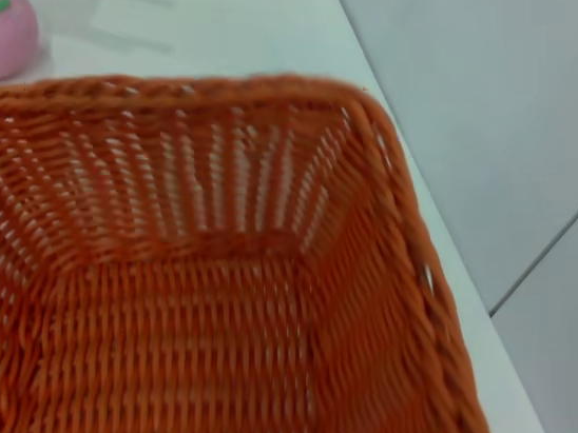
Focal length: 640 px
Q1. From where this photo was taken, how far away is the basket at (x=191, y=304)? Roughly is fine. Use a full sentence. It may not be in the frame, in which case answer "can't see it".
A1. Along the camera's viewing axis, the basket at (x=191, y=304) is 352 mm out.

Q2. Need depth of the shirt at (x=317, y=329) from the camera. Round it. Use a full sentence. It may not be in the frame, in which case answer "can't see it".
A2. can't see it

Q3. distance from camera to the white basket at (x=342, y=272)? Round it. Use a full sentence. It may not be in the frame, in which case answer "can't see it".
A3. can't see it

